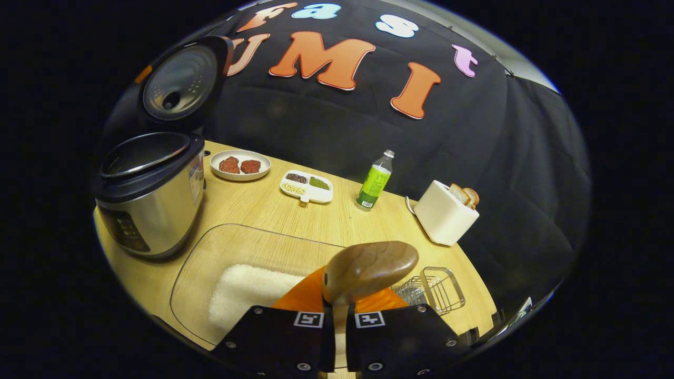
the spot at (363, 300) ↔ the green bottle at pixel (375, 181) distance	16 inches.
the green bottle at pixel (375, 181) range from camera	18 inches.
the wooden table at pixel (274, 210) camera depth	14 inches.
the spot at (415, 101) to the wooden spoon at pixel (368, 268) straight line	28 inches.
distance from camera to the wooden spoon at pixel (368, 268)	3 inches.
